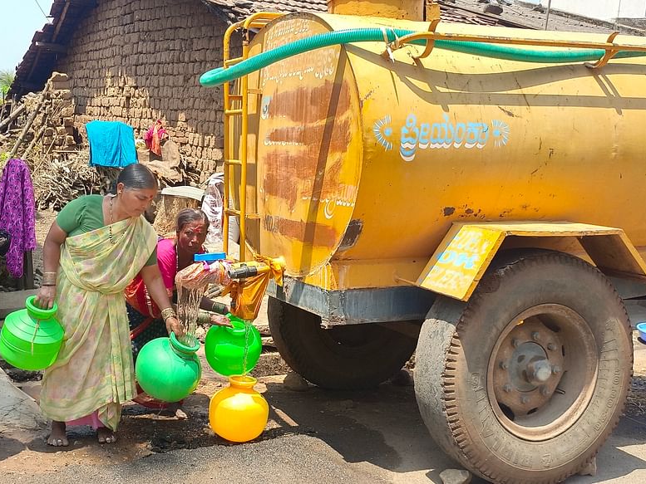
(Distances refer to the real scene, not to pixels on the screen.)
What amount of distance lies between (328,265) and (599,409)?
1.53 meters

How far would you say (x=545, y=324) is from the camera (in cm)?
396

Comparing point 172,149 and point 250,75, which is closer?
point 250,75

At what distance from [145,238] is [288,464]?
4.39 feet

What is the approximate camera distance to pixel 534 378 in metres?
3.77

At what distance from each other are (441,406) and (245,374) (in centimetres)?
110

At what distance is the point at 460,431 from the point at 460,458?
0.16 meters

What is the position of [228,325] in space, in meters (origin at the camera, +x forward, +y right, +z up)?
(3.88, -0.48, -0.43)

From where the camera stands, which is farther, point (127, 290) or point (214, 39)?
point (214, 39)

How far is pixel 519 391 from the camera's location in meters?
3.81

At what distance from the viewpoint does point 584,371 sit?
3859mm

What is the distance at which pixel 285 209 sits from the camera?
397cm

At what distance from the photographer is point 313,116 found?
3626 mm

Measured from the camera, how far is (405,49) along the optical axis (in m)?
3.42

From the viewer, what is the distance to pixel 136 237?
384 cm

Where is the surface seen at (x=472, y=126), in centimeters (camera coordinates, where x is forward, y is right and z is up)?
(347, 67, 52)

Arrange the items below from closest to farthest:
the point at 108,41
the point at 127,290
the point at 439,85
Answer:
the point at 439,85 < the point at 127,290 < the point at 108,41

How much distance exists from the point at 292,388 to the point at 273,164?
5.56ft

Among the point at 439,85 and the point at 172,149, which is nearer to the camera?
the point at 439,85

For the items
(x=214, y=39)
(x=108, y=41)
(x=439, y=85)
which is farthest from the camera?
(x=108, y=41)

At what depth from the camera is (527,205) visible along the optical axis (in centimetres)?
374

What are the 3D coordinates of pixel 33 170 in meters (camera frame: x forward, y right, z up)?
(13.55, -5.22, 1.29)

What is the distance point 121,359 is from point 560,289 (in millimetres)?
2219
